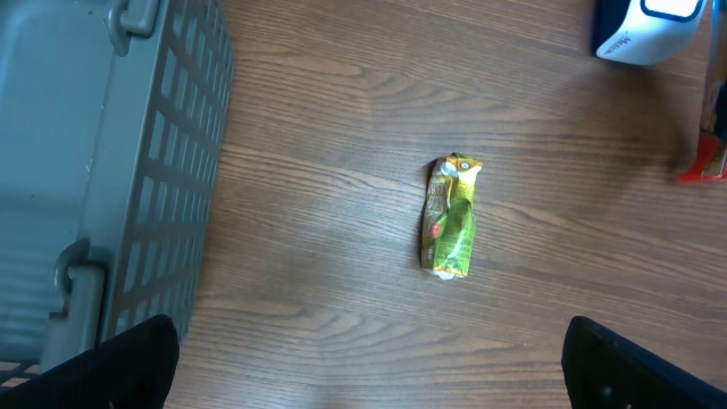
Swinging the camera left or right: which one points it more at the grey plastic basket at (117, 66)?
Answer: Left.
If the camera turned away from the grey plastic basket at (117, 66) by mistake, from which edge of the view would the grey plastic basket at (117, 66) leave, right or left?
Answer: Left.
